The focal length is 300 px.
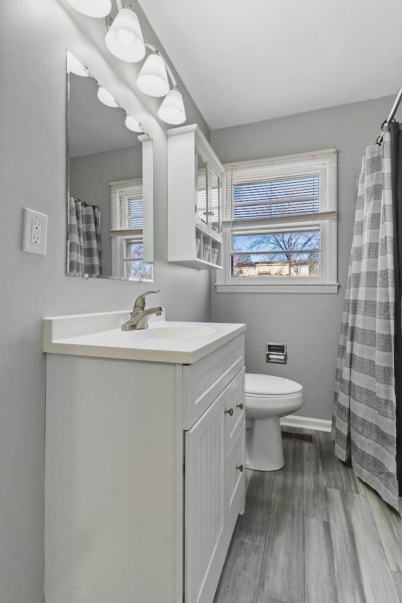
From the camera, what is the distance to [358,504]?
1493 millimetres

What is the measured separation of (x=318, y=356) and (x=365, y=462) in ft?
2.74

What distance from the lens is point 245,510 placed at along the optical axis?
57.2 inches

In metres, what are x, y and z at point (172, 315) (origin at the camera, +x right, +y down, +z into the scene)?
(-0.18, 0.09, 1.84)

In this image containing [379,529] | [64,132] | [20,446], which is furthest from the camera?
[379,529]

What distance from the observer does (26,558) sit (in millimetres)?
851

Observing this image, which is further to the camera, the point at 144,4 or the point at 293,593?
the point at 144,4

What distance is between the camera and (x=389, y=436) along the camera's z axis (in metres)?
1.51

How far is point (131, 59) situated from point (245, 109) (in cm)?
142

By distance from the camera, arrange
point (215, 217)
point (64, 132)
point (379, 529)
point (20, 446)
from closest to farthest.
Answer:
1. point (20, 446)
2. point (64, 132)
3. point (379, 529)
4. point (215, 217)

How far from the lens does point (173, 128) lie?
1.78m

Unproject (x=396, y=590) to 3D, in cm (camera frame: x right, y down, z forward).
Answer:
(68, 101, 105)

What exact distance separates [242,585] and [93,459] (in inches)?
30.4

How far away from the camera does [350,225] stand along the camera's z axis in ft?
7.45

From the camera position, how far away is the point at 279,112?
2363mm

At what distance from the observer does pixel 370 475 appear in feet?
5.21

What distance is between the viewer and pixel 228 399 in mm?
1146

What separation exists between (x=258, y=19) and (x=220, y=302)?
1813 millimetres

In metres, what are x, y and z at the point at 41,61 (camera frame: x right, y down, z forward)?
(-0.48, -0.72, 0.90)

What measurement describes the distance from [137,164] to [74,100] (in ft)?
1.37

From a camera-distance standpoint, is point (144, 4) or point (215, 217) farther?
point (215, 217)

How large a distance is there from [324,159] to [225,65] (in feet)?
3.22

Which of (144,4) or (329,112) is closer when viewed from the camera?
(144,4)
